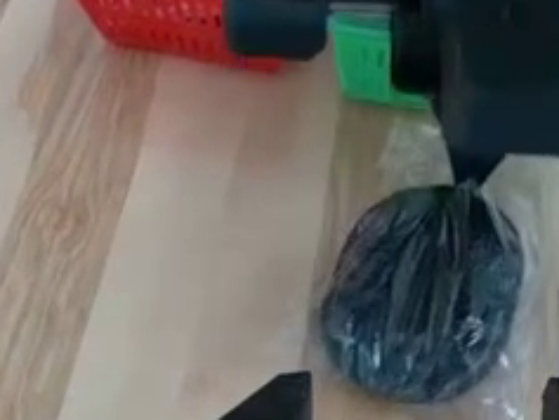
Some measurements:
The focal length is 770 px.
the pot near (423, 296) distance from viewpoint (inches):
11
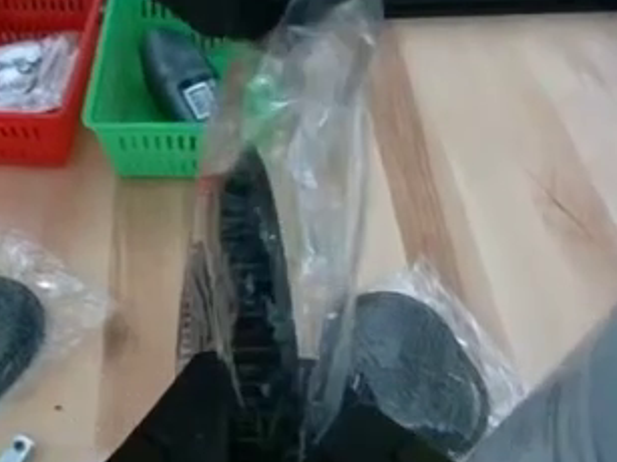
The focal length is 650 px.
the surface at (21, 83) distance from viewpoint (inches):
17
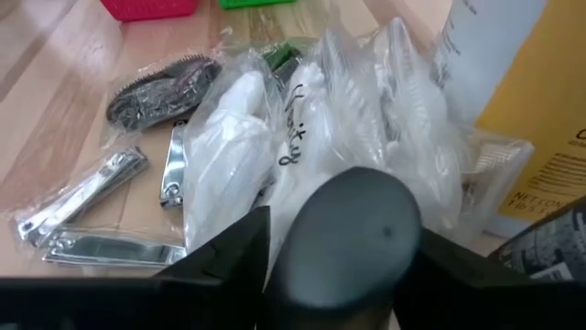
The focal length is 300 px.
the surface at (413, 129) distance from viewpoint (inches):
5
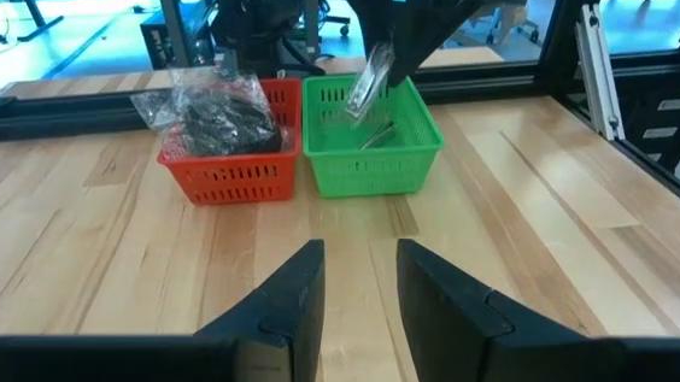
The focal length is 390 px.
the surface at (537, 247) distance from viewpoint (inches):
12
